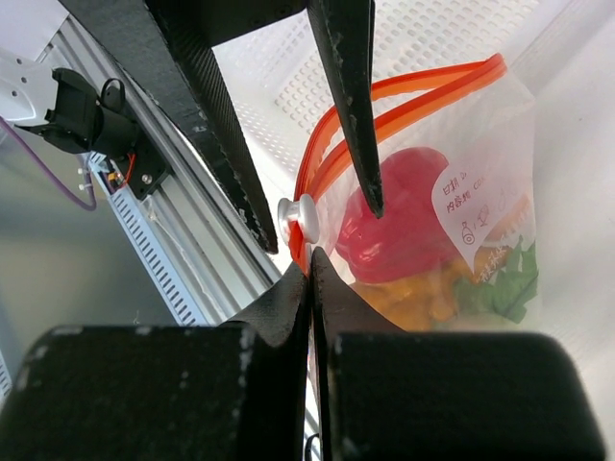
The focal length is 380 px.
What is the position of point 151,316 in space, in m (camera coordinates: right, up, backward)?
(-0.218, -0.113, -0.507)

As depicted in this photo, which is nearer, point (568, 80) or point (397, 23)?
point (568, 80)

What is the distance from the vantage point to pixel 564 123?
33.8 cm

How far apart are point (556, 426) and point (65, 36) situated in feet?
2.84

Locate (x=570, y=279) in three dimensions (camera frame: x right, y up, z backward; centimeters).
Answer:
(22.4, -4.0, -32.2)

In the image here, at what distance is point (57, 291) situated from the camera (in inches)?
23.41

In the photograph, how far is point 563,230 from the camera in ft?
1.08

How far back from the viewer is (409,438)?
0.096 ft

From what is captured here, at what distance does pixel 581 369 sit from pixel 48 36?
0.92m

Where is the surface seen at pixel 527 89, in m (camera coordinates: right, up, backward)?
(0.204, 0.136, -0.353)

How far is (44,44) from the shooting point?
673 mm

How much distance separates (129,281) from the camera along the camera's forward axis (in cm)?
53.2

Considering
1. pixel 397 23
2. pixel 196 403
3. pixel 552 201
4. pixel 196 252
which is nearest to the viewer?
pixel 196 403

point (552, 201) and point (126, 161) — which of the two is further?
point (126, 161)

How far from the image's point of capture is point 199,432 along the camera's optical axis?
3.0 cm

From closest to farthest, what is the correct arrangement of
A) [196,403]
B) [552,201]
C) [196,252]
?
1. [196,403]
2. [552,201]
3. [196,252]

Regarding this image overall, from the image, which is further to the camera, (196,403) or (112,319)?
(112,319)

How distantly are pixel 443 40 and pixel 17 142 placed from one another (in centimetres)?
75.0

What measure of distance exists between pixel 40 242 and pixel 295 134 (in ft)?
1.61

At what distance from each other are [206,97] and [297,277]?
0.196 ft

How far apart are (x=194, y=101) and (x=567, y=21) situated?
1.310 feet

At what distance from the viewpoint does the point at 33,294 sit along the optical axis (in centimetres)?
61.9

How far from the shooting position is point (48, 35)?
26.29 inches
